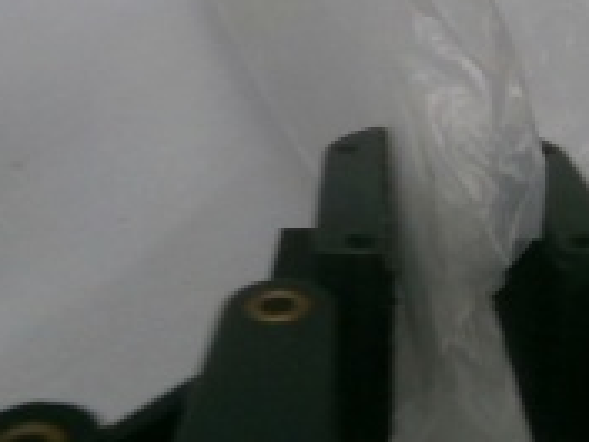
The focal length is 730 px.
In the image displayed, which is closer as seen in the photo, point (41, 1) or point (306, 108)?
point (306, 108)

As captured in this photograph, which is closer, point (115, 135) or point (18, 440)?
point (18, 440)

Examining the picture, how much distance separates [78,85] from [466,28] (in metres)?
0.07

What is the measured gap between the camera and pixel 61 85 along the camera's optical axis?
127 mm

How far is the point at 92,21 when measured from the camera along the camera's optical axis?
0.13 metres

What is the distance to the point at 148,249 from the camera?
11.4 centimetres

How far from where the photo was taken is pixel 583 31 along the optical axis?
12.1 cm

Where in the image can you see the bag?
(460, 85)

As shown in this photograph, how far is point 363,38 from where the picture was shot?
0.11 m

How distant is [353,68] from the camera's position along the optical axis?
0.11 metres

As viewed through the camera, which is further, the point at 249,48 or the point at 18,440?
the point at 249,48

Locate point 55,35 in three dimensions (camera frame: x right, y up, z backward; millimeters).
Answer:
(-43, 33, -132)

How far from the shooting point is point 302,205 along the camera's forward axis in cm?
11.3

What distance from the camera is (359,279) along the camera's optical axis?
7.4 centimetres

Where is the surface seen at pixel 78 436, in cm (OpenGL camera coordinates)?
(-1.7, -1.7, -6.1)

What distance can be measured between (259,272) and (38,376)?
1.31 inches
